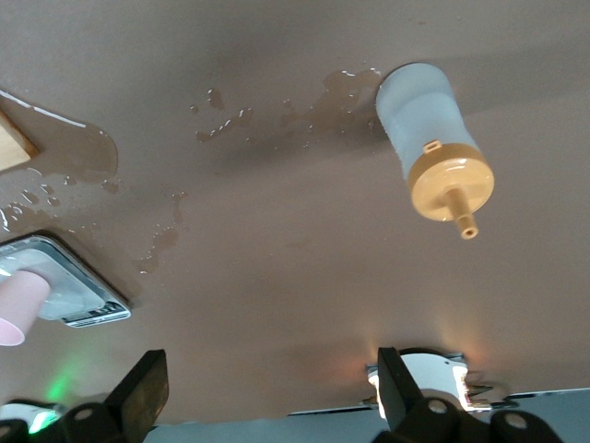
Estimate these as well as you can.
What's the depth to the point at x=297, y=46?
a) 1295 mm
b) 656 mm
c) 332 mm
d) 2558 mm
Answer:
c
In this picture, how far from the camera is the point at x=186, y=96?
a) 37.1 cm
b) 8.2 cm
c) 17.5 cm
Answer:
a
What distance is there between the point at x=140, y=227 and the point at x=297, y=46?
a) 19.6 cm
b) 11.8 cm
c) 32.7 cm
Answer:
c
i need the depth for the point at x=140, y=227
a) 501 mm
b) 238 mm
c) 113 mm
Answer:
a
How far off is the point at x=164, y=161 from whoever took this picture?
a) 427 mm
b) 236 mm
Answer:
a
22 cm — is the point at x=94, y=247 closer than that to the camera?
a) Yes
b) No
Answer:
b
